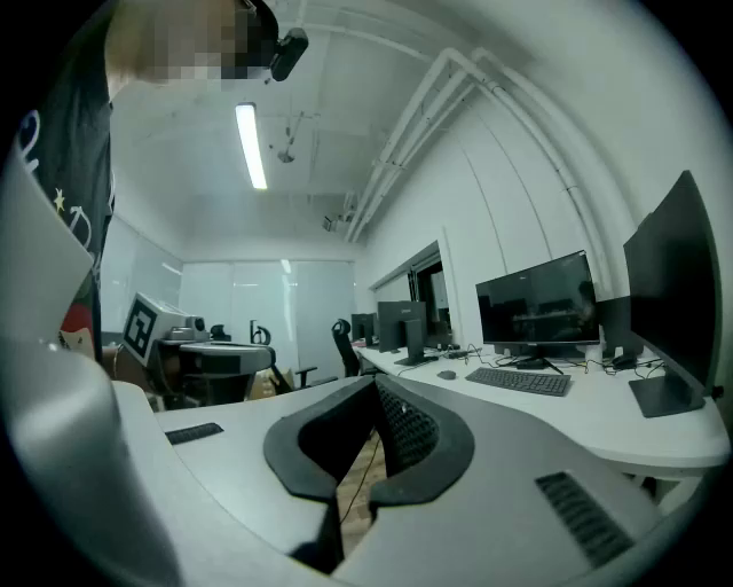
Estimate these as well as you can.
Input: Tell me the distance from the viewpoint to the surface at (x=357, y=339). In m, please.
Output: 2.336m from the camera.
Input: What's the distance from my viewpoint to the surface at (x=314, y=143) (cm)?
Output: 199.3cm or so.
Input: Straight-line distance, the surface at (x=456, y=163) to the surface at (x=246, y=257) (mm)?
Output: ~3567mm
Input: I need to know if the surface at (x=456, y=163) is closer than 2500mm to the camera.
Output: yep
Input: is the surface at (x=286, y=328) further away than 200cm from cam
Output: yep
